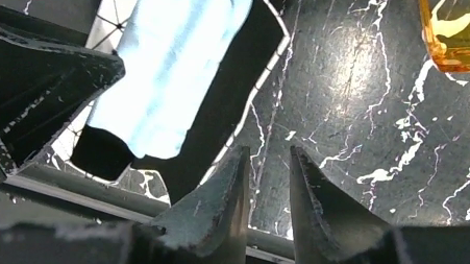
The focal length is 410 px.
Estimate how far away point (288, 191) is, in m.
0.286
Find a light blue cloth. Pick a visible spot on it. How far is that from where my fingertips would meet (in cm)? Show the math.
Where the fingertips would meet: pixel (269, 150), depth ≈ 14.9 cm
Light blue cloth: pixel (190, 12), depth ≈ 22.3 cm
Forward = object depth − fingertip depth = 22.3 − 14.9 = 7.4 cm
Right of the fingertips ≈ -4.4 cm
Down from the fingertips ≈ -6.6 cm
Total distance = √(forward² + right² + down²) = √(7.4² + (-4.4)² + (-6.6)²) = 10.8 cm
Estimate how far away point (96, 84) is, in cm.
21.9
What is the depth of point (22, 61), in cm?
17.3
